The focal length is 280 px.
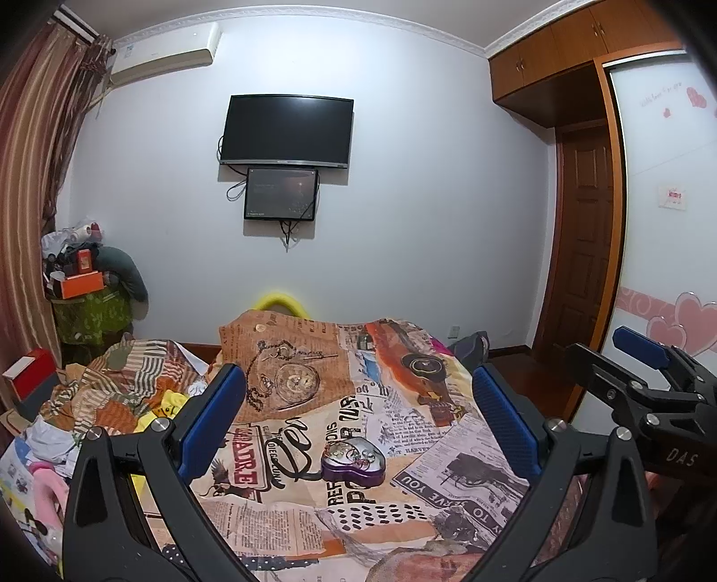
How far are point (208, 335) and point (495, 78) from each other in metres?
2.747

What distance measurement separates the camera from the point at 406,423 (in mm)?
510

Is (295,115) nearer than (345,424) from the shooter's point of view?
No

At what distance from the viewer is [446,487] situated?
33.4cm

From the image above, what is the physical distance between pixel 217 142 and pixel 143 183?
54.6cm

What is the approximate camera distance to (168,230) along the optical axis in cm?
133.2

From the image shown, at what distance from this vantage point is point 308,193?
4.643 feet

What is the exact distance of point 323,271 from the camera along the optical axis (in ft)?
5.292

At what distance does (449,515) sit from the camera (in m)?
0.266

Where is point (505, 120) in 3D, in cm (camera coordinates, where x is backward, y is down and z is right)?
(-161.1, -129.2, 112.2)

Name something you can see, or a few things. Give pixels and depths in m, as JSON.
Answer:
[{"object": "bed", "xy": [448, 483], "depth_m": 0.342}]

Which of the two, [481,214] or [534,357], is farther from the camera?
[534,357]

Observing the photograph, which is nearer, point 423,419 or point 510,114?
point 423,419

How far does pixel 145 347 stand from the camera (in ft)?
2.880

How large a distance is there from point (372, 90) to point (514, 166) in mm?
1192

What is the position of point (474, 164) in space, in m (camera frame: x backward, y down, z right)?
(-1.645, -0.855, 0.795)

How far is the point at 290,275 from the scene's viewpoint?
1575 millimetres

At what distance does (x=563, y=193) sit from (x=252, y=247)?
233.2 centimetres
